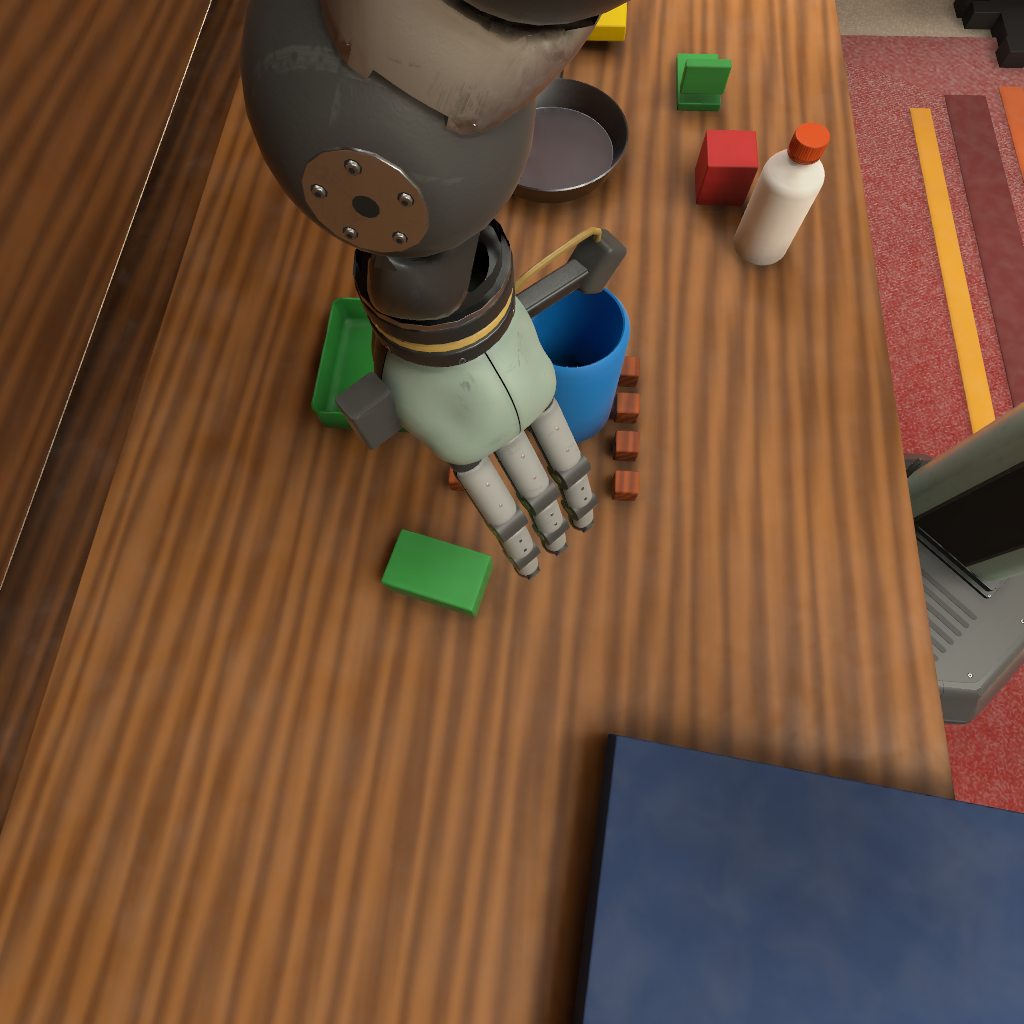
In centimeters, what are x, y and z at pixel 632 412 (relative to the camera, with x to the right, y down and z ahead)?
(11.2, -9.3, 55.4)

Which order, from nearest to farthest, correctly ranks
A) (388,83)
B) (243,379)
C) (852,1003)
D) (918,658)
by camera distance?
(388,83) < (852,1003) < (918,658) < (243,379)

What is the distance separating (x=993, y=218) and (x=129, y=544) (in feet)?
7.150

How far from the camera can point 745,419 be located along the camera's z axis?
1.875ft

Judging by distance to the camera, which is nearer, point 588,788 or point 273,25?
point 273,25

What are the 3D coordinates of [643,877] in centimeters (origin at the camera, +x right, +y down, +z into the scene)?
(9.0, 25.0, 40.6)

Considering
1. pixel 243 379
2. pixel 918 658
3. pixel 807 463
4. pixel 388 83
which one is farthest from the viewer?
pixel 243 379

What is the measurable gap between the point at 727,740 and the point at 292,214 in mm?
699

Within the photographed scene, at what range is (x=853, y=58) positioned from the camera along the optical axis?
73.57 inches

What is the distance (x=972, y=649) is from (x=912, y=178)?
141.0 centimetres

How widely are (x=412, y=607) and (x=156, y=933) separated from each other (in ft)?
1.000

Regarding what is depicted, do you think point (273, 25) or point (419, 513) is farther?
point (419, 513)

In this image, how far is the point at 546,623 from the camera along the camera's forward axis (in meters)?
0.514

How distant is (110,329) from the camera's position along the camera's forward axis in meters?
0.666

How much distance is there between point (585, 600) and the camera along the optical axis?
1.705ft

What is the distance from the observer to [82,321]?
626 millimetres

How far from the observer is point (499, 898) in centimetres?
44.8

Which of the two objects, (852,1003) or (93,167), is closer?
(852,1003)

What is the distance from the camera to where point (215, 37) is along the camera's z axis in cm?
81.9

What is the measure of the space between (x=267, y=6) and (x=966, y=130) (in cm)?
236.5

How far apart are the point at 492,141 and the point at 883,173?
6.888 ft

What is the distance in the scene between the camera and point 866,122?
1.780 m

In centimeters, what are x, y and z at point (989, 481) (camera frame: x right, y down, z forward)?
(73.7, -4.7, 91.7)
